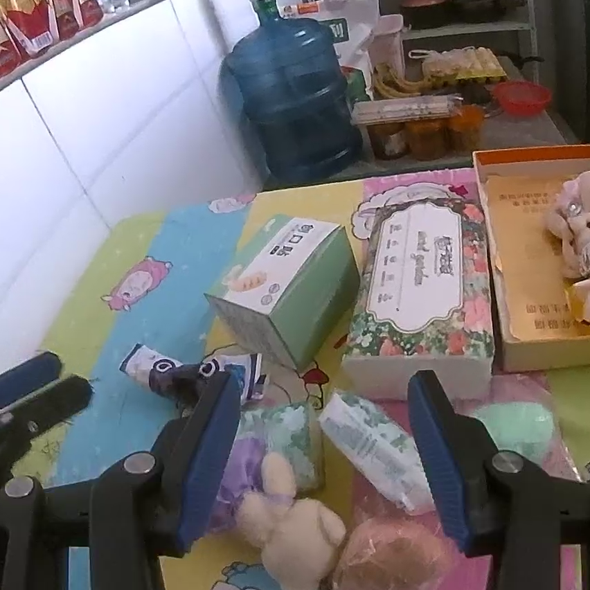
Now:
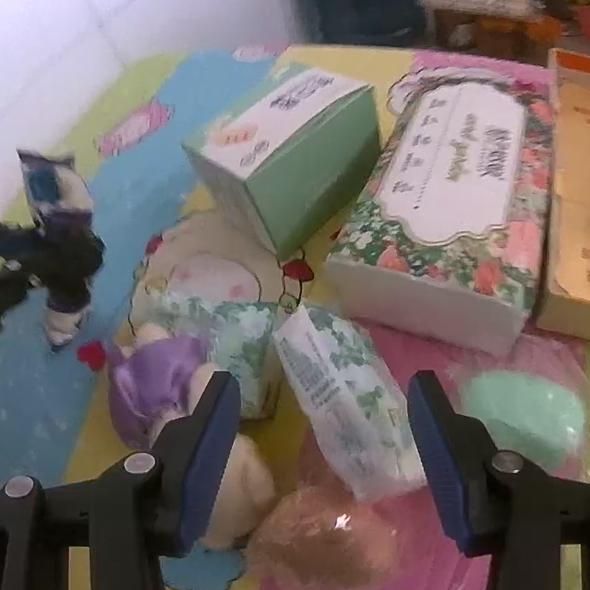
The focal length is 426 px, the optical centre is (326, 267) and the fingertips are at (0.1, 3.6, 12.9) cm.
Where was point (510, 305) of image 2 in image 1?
[477, 357]
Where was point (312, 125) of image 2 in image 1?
[308, 265]
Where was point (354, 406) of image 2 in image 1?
[390, 448]
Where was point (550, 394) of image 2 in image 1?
[524, 410]
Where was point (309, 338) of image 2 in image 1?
[346, 412]
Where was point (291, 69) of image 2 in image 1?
[277, 221]
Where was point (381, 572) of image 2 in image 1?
[441, 564]
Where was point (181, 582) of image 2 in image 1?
out of view
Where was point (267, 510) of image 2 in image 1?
[342, 547]
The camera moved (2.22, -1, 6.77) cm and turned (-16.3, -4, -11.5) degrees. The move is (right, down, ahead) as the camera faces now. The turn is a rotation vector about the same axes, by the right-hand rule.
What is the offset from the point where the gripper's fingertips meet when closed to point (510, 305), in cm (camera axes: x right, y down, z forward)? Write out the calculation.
In image 1: (477, 357)
Lens distortion: too large to triangulate
Depth ≈ 14.5 cm
Right of the camera ≈ 6.7 cm
Down from the camera ≈ 1.4 cm
From the fingertips = (right, down, depth) - fingertips = (6.7, 1.4, 14.5) - (0.1, 3.6, 12.9) = (6.6, -2.2, 1.6) cm
If I closed now, would that point be between the fingertips? no
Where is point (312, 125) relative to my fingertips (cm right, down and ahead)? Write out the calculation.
In image 1: (308, 265)
Lens distortion: small
Without the rotation = (308, 265) rotated by (16.3, 4, 11.5) degrees = (351, 140)
Disparity in x = 351 - 312 = 39 px
Pixels from centre = 351 - 326 = 25 px
Depth = (focal length · move right - pixels from centre · move ahead) / disparity = (426 · 2.22 - 25 · 6.77) / 39 = (945.72 - 169.25) / 39 = 776.47 / 39 = 19.9 cm
Right of the camera ≈ -0.7 cm
Down from the camera ≈ -6.9 cm
From the fingertips = (right, down, depth) - fingertips = (-0.7, -6.9, 19.9) - (0.1, 3.6, 12.9) = (-0.8, -10.5, 7.0) cm
If I closed now, would that point be between the fingertips? no
